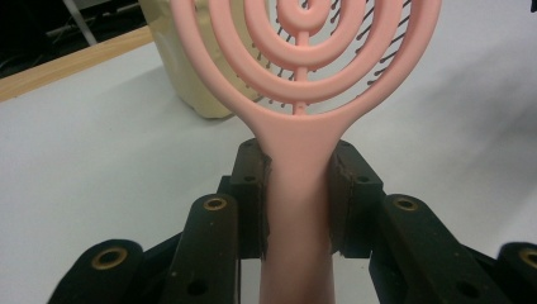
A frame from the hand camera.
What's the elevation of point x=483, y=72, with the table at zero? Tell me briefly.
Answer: Relative to the table, the height of point x=483, y=72 is 0 cm.
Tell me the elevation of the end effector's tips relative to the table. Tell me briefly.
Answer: To bring its tips level with the table, the hand must descend 9 cm.
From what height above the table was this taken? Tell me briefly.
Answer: The lens's height over the table is 18 cm.
